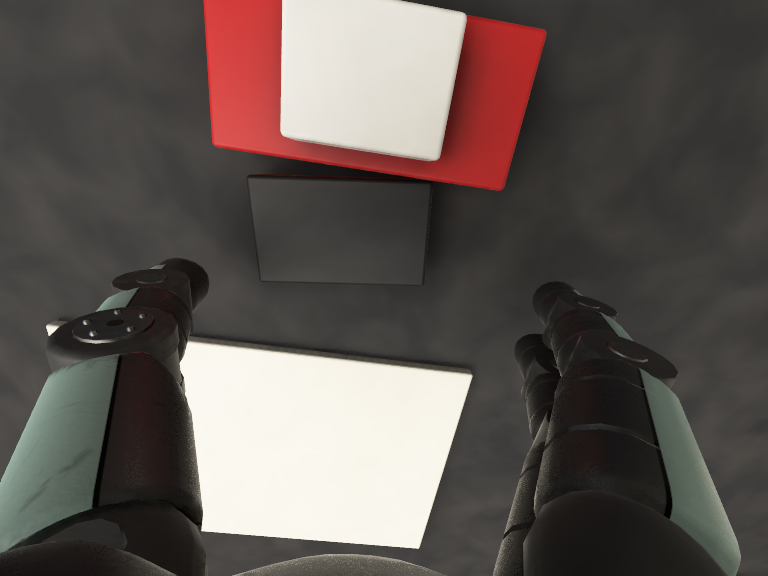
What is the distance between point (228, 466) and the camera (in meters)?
0.24

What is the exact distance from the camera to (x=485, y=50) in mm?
117

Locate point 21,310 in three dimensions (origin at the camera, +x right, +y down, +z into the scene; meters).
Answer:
(-0.235, 0.015, 0.196)

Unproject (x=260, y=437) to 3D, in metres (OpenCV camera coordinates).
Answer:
(-0.093, 0.113, 0.228)

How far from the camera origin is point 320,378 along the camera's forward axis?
0.21 meters

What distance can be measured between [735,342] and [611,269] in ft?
0.38

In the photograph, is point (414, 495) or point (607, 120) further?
point (414, 495)

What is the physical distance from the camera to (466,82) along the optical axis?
0.398ft

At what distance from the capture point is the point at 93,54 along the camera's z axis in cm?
14.6

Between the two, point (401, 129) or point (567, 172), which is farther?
point (567, 172)

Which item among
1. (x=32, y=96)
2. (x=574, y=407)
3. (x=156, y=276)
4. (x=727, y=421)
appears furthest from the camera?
(x=727, y=421)

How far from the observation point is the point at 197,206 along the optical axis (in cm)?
17.2

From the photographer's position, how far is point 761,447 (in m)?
0.25

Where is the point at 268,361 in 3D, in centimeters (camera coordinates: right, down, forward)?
(-7.7, 4.9, 20.2)

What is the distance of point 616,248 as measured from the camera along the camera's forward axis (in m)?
0.18

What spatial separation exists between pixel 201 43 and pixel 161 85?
0.096ft

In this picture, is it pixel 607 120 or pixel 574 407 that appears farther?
pixel 607 120

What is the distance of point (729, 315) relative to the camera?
0.659ft

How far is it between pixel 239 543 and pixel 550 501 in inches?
14.14

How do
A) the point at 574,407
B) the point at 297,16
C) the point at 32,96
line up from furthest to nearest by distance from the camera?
1. the point at 32,96
2. the point at 297,16
3. the point at 574,407

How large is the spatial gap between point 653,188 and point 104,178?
1.004ft

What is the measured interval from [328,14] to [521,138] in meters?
0.11

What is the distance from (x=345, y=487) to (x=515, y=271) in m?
0.22
